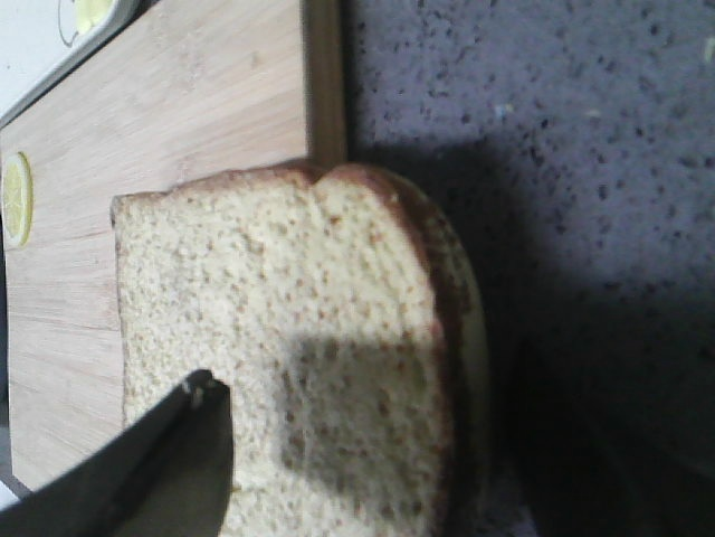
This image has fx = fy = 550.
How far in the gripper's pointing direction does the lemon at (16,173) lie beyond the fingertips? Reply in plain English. 24.2 cm or so.
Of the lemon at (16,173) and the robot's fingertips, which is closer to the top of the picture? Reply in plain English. The lemon at (16,173) is nearer the top of the picture than the robot's fingertips.
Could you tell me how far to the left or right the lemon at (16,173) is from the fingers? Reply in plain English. Something like 21.5 cm to the left.
